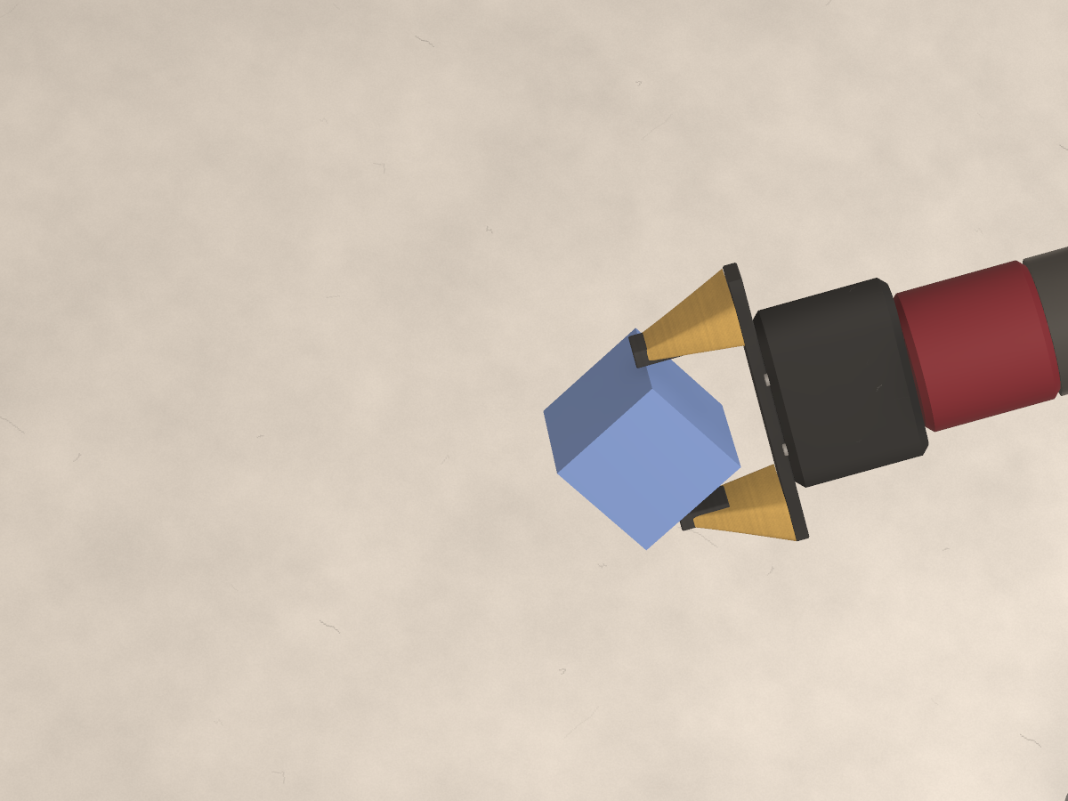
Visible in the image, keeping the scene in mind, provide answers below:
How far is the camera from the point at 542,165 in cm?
189.7

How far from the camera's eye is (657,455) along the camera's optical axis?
5.397ft

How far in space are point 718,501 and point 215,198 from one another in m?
0.318

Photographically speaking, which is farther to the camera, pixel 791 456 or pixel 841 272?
pixel 841 272

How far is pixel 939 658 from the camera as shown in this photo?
5.899 feet

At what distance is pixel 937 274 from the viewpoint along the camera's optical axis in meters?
1.895

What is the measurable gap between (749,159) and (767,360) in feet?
0.932

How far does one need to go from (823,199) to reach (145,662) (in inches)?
15.68

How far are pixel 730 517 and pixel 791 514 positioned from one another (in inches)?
1.06

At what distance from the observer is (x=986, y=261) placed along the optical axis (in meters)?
1.901

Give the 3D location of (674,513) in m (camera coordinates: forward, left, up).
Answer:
(1.659, -0.057, -0.046)

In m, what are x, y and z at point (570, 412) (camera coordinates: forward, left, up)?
(1.671, -0.015, -0.005)

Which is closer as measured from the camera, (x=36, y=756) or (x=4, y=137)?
(x=36, y=756)

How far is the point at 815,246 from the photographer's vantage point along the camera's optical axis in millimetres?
1894

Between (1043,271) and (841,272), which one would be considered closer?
(1043,271)

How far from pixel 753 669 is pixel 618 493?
167mm

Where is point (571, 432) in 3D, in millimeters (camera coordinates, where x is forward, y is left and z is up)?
(1658, -15, -13)

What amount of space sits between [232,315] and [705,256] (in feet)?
0.728

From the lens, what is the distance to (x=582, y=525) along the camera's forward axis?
71.20 inches

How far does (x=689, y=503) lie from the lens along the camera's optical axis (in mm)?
1657

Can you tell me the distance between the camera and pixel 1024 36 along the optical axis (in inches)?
77.41
